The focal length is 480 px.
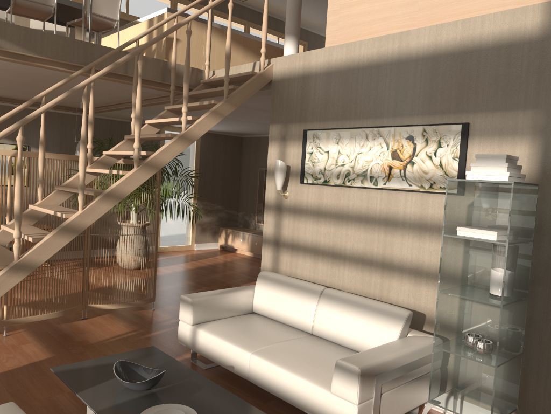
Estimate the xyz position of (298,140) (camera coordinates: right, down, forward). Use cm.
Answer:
(21, -61, 438)

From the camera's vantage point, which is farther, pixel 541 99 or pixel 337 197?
pixel 337 197

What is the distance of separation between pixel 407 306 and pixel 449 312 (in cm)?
75

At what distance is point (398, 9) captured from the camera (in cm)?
385

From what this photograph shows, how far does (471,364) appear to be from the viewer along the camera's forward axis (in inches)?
115

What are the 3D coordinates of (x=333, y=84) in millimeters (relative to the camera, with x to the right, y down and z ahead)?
(499, -1041, 4078)

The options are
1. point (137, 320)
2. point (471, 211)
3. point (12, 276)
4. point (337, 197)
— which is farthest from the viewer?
point (137, 320)

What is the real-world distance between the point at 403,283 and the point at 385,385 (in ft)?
3.45

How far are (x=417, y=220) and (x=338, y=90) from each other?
1321mm

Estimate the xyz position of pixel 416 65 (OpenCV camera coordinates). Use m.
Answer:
(1.04, -1.04, 3.50)

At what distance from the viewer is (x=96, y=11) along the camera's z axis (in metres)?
5.23

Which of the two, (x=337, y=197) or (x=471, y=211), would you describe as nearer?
(x=471, y=211)

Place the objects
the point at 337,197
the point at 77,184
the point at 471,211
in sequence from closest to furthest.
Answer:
the point at 471,211 → the point at 337,197 → the point at 77,184

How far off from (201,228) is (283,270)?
17.8ft

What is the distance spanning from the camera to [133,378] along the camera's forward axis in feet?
9.14

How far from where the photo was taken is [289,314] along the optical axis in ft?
12.3

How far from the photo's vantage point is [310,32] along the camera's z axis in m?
11.4

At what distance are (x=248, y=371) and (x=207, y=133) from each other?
23.1ft

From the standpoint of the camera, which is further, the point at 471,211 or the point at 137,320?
the point at 137,320

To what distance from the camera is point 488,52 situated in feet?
10.2

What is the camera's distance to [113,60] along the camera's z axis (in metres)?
4.64

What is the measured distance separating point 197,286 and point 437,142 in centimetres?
416

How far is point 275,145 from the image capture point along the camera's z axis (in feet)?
15.1
